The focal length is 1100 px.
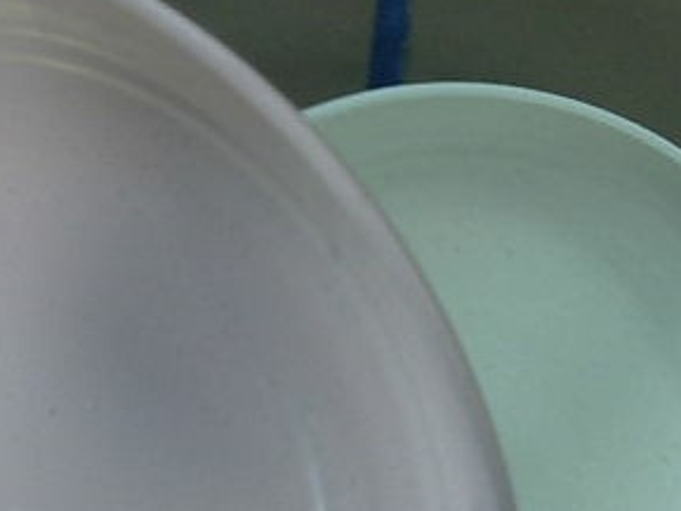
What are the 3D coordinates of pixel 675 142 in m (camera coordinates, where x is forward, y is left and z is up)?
(0.287, -0.089, 0.030)

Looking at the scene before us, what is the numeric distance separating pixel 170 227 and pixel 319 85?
0.375ft

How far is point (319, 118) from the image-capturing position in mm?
271

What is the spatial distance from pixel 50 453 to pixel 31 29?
2.98 inches

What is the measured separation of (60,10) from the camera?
0.601 ft

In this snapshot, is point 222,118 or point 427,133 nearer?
point 222,118

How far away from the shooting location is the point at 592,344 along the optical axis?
0.956 ft

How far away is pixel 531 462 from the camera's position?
0.302 metres

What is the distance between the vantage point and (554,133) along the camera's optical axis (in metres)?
0.270

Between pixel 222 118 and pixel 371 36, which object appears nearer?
pixel 222 118

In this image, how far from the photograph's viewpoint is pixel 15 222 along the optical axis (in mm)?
201

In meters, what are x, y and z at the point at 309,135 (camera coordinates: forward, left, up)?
(0.174, 0.005, 0.019)

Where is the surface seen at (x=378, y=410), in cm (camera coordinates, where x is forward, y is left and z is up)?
(18.5, -0.6, -2.6)

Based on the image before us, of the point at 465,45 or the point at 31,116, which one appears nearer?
the point at 31,116

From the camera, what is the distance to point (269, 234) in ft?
0.613

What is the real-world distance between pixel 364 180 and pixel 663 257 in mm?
80

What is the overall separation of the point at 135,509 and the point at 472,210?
0.122 metres

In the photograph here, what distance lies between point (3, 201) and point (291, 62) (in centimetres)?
11.5

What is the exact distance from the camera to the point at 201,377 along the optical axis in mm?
198

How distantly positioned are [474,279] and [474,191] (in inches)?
0.94

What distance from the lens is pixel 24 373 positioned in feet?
0.673
